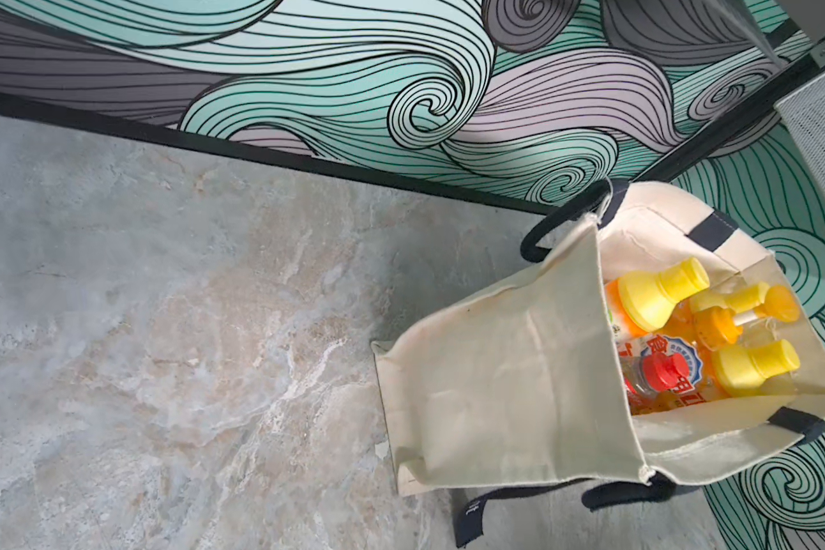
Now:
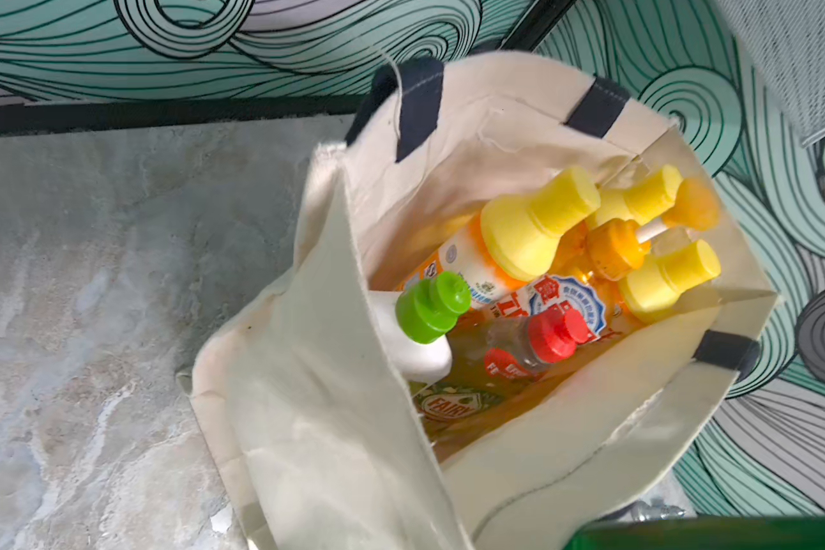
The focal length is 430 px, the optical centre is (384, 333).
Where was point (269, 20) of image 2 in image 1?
[470, 135]
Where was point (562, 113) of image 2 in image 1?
[686, 228]
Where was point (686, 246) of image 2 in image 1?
[771, 344]
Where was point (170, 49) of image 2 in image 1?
[404, 141]
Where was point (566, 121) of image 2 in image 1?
[688, 234]
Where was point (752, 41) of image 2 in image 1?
out of view
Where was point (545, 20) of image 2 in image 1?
[669, 172]
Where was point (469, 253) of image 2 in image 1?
[608, 301]
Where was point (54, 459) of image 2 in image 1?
[297, 367]
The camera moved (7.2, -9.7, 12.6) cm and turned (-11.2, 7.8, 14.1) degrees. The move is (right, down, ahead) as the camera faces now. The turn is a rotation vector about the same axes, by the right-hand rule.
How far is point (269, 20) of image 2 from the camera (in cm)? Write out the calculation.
Match in image 1: (470, 135)
Lens distortion: small, but non-square pixels can throw off triangulation
Depth by eye ≈ 41.2 cm
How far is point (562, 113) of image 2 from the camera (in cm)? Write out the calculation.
Match in image 1: (686, 228)
Lens distortion: small, but non-square pixels can throw off triangulation
Depth by eye ≈ 28.4 cm
